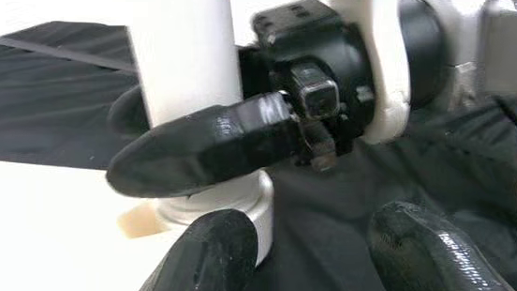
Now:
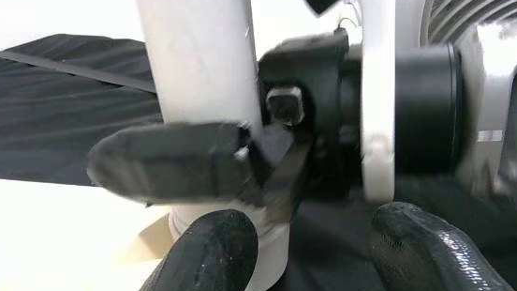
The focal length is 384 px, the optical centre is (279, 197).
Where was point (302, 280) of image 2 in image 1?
[286, 238]
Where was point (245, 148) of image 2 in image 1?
moved
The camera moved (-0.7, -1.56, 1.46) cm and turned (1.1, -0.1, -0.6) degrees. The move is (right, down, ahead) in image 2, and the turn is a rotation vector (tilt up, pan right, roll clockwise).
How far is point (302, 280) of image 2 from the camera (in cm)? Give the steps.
In image 1: (286, 238)
Lens distortion: small
With the camera's turn undone = (286, 238) rotated by (-1.1, 0.1, 0.6) degrees = (286, 246)
Parallax in y = 246 - 280 = -34 px
Pixels from centre = 246 - 197 = 49 px
Depth = (focal length * move down - pixels from centre * move ahead) / parallax = (384 * (-1.56) - 49 * 1.46) / (-34) = (-599.04 - 71.54) / (-34) = -670.58 / (-34) = 19.7 cm
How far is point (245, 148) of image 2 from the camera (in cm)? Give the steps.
In image 1: it moved, so can't triangulate
Depth ≈ 10.5 cm
